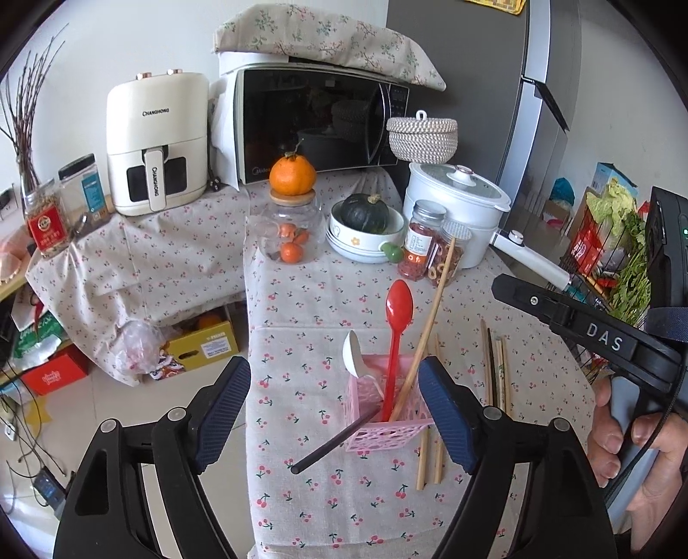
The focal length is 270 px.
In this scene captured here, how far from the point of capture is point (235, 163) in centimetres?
46.4

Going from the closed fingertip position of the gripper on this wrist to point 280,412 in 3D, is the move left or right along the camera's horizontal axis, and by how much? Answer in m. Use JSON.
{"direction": "left", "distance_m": 0.068}

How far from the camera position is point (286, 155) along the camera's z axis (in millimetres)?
407

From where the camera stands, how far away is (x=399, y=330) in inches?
9.22

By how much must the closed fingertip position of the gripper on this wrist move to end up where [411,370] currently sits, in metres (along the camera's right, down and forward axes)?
(0.076, 0.046, 0.119)

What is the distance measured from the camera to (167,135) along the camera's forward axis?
0.361 metres

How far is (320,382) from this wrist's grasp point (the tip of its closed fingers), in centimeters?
21.8

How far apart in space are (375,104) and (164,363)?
0.845 meters

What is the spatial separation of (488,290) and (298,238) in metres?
0.425

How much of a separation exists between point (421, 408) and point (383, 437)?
0.048 metres

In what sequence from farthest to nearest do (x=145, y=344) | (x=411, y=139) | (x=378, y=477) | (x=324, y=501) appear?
(x=411, y=139) > (x=145, y=344) > (x=378, y=477) > (x=324, y=501)

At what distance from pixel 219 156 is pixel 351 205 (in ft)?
1.044

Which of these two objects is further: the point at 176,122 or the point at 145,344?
the point at 145,344

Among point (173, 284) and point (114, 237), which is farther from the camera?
point (173, 284)

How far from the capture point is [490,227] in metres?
0.465

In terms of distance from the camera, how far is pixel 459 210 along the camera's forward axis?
0.441m

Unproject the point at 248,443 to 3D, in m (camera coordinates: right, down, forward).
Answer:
(-0.105, 0.182, 0.264)

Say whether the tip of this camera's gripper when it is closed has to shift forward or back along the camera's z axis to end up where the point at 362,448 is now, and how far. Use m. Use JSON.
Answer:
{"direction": "forward", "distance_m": 0.128}

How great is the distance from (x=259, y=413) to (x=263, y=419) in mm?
10

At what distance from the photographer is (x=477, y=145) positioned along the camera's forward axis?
2.056 feet

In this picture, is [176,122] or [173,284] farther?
[173,284]

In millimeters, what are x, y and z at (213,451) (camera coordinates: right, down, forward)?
(-41, 53, 69)

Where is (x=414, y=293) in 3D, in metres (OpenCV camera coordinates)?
(0.145, 0.007, 0.477)

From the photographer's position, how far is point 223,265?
0.597 meters

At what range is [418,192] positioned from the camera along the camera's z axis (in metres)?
0.490

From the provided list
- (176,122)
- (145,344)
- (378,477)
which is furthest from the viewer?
(145,344)

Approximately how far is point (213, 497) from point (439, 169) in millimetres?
920
